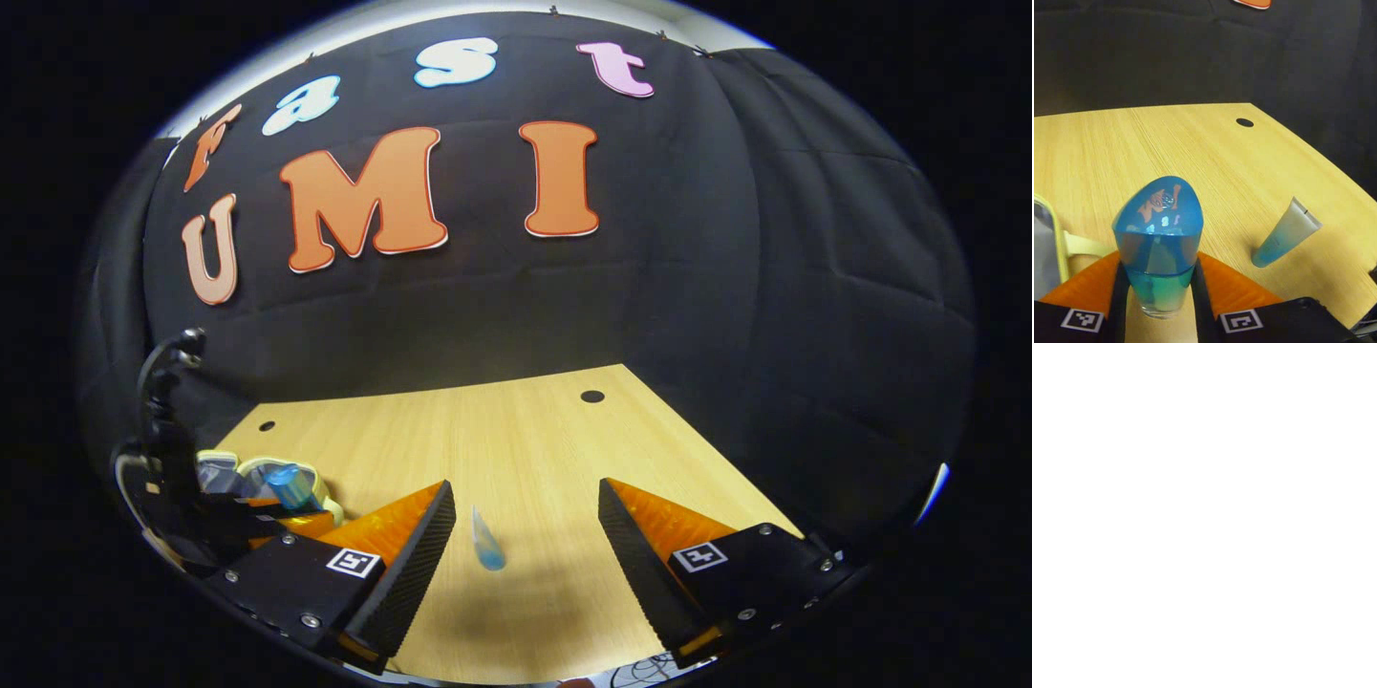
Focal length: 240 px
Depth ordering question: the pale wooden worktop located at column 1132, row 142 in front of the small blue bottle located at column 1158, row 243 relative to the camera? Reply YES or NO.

NO

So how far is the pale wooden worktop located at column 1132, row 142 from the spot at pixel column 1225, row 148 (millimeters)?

about 222 mm

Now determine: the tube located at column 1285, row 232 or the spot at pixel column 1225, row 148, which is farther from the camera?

the spot at pixel column 1225, row 148

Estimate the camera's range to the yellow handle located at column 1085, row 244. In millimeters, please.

about 248 mm

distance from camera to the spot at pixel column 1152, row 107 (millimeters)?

about 656 mm

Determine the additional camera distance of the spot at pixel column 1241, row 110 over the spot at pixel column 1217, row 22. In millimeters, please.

about 253 mm

